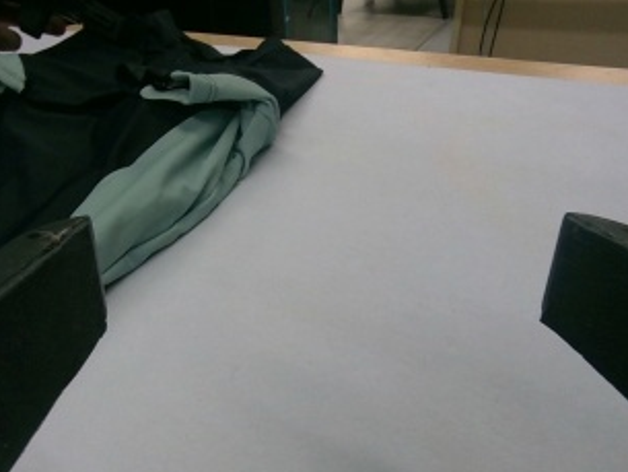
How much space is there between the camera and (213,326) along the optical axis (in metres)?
0.183

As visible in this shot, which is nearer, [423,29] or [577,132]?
[577,132]

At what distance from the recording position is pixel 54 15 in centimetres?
38.5

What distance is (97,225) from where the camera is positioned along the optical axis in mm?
191

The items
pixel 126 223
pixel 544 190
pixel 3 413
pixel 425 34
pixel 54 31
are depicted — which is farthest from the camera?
pixel 425 34

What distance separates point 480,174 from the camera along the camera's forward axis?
26.2 cm

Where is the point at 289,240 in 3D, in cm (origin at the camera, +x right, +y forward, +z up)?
(-1.3, 22.4, -0.2)

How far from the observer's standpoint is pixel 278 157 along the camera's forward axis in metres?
0.289

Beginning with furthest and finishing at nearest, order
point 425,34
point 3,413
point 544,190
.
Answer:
point 425,34 → point 544,190 → point 3,413

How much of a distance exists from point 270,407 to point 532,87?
32.3 cm

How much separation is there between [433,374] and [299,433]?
0.170ft

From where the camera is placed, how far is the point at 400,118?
12.73 inches

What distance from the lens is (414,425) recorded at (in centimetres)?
14.6

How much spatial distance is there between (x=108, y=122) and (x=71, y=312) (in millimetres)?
245

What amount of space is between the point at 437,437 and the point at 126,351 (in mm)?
119

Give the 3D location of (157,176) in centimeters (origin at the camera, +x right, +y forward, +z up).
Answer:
(-7.8, 21.9, 3.0)

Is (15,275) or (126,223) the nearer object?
(15,275)

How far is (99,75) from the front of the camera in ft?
1.173

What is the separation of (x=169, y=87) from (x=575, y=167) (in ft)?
0.787

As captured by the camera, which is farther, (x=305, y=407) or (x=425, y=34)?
(x=425, y=34)

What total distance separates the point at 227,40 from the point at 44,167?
39.0 cm

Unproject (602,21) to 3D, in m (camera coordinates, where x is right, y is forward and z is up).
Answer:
(0.800, 1.283, 0.596)

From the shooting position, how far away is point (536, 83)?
0.359m
